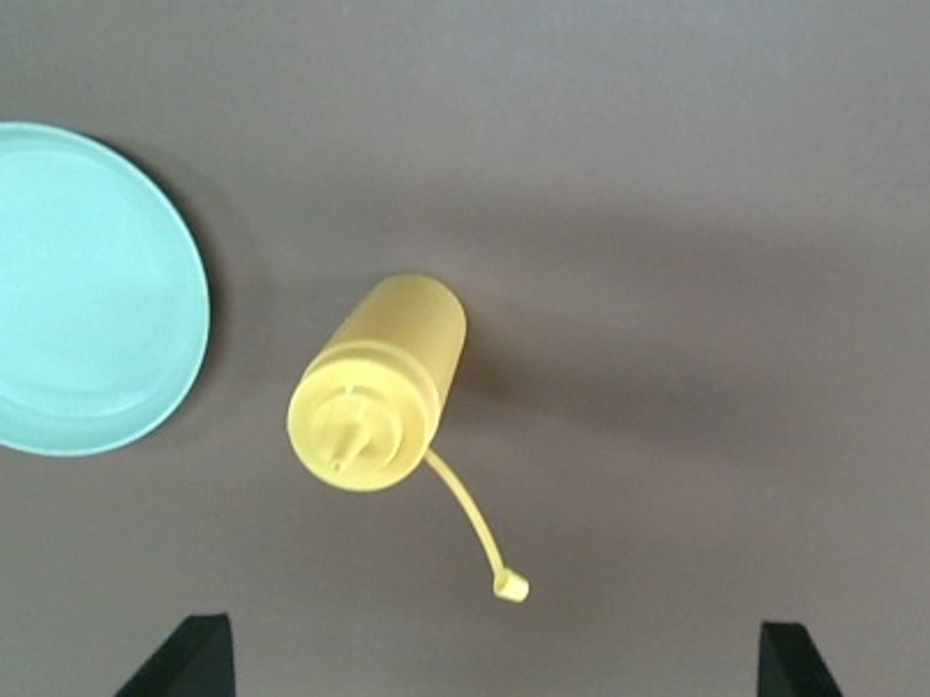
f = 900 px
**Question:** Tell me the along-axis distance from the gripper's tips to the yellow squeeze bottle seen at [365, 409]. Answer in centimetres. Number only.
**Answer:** 21.3

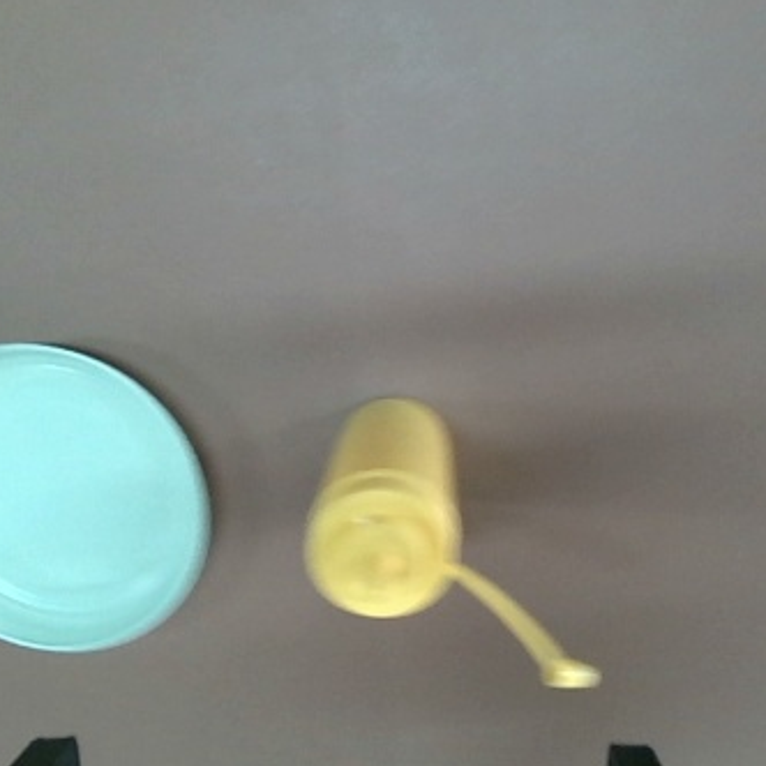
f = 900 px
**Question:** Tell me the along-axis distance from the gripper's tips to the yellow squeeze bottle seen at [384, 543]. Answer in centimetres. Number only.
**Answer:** 21.6

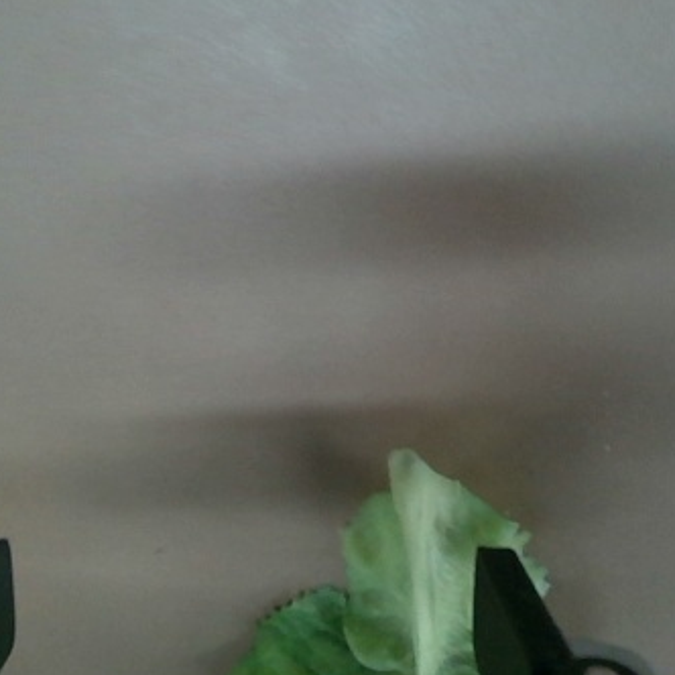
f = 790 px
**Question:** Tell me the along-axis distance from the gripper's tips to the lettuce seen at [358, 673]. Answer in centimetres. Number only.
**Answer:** 8.1

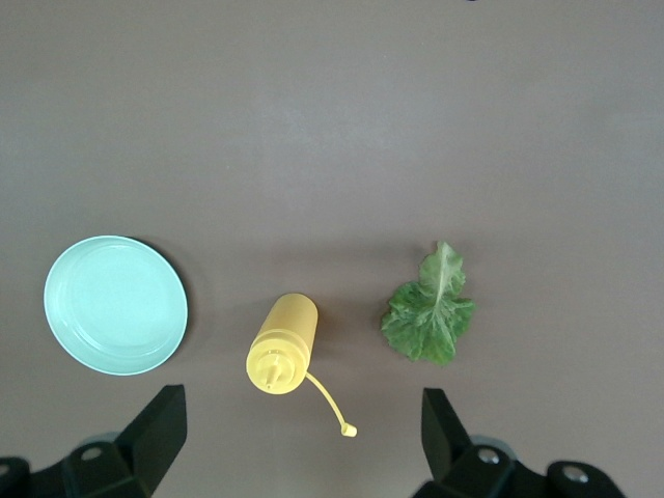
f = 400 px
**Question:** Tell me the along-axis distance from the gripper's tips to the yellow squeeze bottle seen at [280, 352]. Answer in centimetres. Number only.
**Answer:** 22.7

